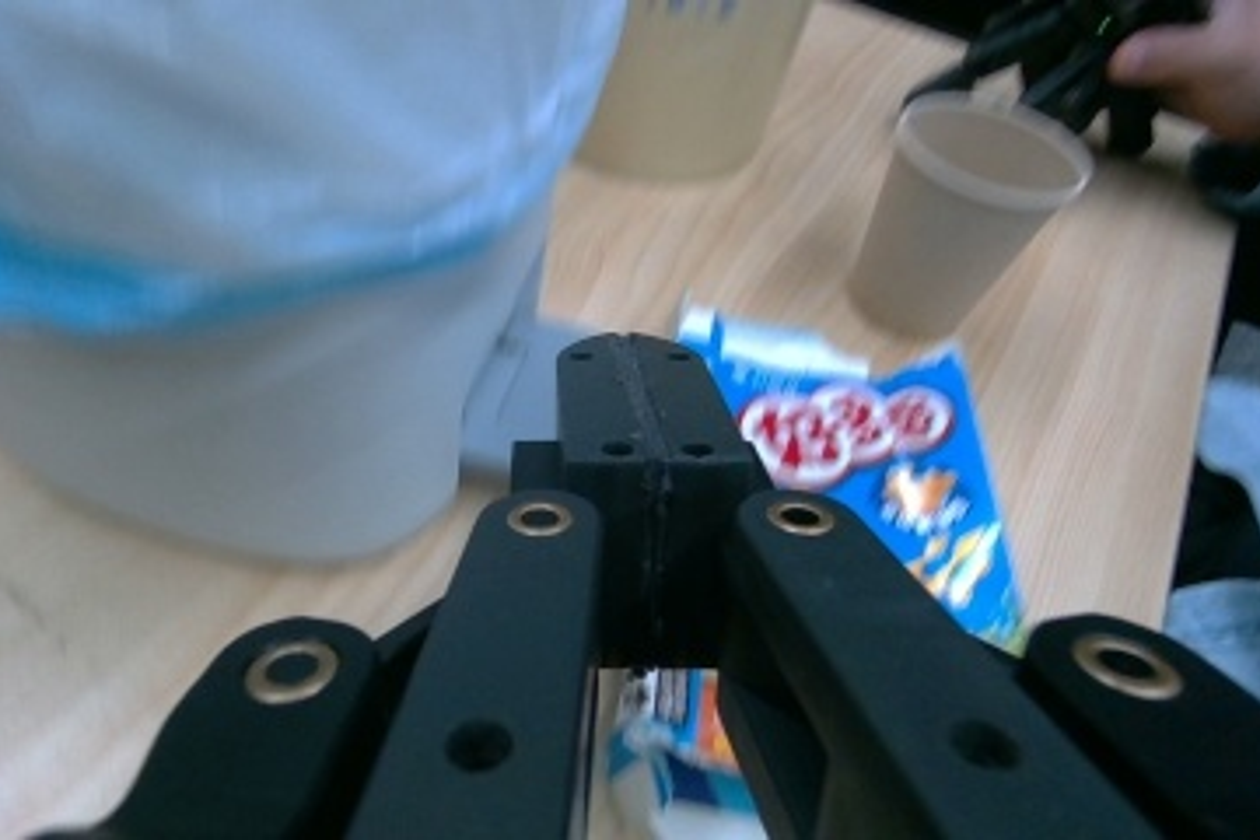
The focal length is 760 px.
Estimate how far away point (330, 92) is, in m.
0.12
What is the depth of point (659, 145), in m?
0.39
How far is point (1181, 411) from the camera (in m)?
0.33
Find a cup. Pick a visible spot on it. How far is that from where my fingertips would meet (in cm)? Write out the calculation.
Where the fingertips would meet: at (638, 433), depth ≈ 11.2 cm
Cup: at (988, 166), depth ≈ 33.6 cm
Ahead = object depth - fingertip depth = 33.6 - 11.2 = 22.4 cm
Right of the fingertips ≈ 17.6 cm
Down from the fingertips ≈ -11.5 cm
Total distance = sqrt(ahead^2 + right^2 + down^2) = sqrt(22.4^2 + 17.6^2 + (-11.5)^2) = 30.7 cm
